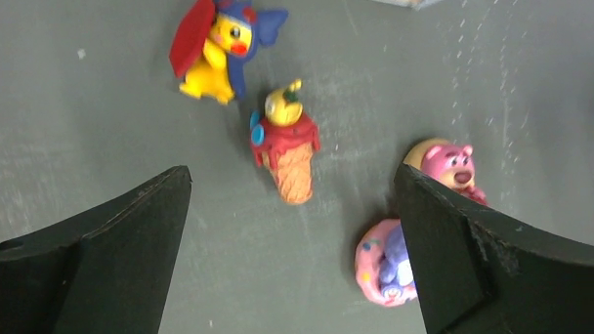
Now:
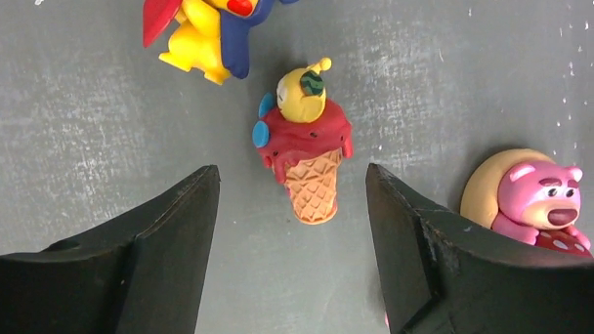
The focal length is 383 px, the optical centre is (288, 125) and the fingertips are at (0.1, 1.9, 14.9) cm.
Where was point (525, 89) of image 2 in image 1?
[428, 98]
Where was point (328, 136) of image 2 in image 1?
[304, 132]
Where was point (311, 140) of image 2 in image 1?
[293, 137]
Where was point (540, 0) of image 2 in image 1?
[427, 40]
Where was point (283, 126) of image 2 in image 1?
[273, 128]
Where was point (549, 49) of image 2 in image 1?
[438, 70]
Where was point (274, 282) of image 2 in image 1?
[268, 263]
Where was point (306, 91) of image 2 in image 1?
[287, 101]
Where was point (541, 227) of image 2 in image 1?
[452, 186]
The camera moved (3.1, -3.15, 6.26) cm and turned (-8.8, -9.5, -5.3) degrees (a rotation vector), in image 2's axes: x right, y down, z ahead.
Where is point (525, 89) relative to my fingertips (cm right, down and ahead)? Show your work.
Match in image 1: (428, 98)
Lens distortion: small
Corrected for the turn = (428, 98) rotated by (8.8, 9.5, 5.3) degrees = (515, 51)
Shift in y = 51 - 89 = -38 px
Pixels from centre = 51 - 125 = -74 px
Depth = (focal length × move down - pixels from centre × move ahead) / shift = (383 × (-3.15) - (-74) × 6.26) / (-38) = (-1206.45 - (-463.24)) / (-38) = -743.21 / (-38) = 19.6 cm
Right of the camera = (x - centre x) × depth / focal length = (525 - 288) × 19.6 / 383 = 12.1 cm
Down from the camera = (y - centre y) × depth / focal length = (89 - 125) × 19.6 / 383 = -1.8 cm
From the fingertips = (right, down, depth) - fingertips = (12.1, -1.8, 19.6) - (0.1, 1.9, 14.9) = (12.0, -3.7, 4.7) cm
Between the fingers? no
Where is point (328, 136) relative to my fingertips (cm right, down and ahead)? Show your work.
Match in image 1: (304, 132)
Lens distortion: small
Corrected for the turn = (304, 132) rotated by (8.8, 9.5, 5.3) degrees = (371, 77)
Shift in y = 77 - 136 = -59 px
Pixels from centre = 77 - 125 = -48 px
Depth = (focal length × move down - pixels from centre × move ahead) / shift = (383 × (-3.15) - (-48) × 6.26) / (-59) = (-1206.45 - (-300.48)) / (-59) = -905.97 / (-59) = 15.4 cm
Right of the camera = (x - centre x) × depth / focal length = (328 - 288) × 15.4 / 383 = 1.6 cm
Down from the camera = (y - centre y) × depth / focal length = (136 - 125) × 15.4 / 383 = 0.4 cm
From the fingertips = (right, down, depth) - fingertips = (1.6, 0.4, 15.4) - (0.1, 1.9, 14.9) = (1.5, -1.5, 0.5) cm
Between the fingers? maybe
